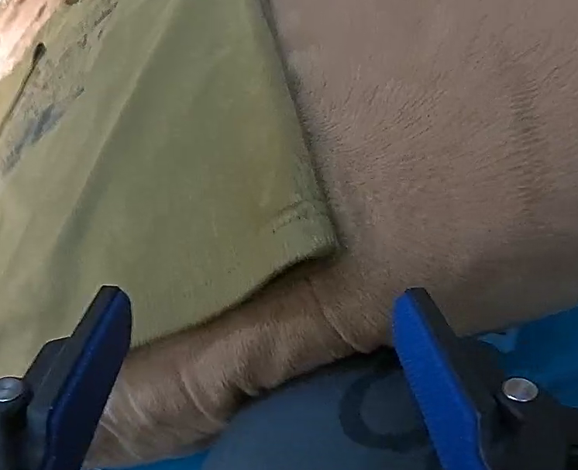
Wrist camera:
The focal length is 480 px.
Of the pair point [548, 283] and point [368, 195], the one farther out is point [368, 195].
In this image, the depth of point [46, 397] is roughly 7.8 cm.
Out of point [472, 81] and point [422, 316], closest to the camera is point [422, 316].
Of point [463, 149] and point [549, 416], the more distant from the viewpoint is point [463, 149].
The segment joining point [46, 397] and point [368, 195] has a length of 15.2 cm.
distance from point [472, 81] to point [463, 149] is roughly 3.5 cm
